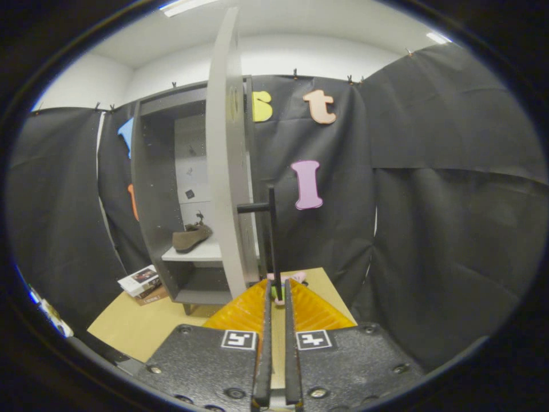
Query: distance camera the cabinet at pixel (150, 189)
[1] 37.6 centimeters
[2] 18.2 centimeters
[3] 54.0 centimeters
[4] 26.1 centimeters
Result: 3
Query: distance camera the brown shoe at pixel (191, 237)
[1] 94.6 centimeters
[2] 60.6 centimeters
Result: 2
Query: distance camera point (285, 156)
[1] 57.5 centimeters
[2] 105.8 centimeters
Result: 2
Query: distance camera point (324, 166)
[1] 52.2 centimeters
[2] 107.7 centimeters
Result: 2
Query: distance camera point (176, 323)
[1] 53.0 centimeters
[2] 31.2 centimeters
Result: 1
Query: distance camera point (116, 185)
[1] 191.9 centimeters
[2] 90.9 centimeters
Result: 2
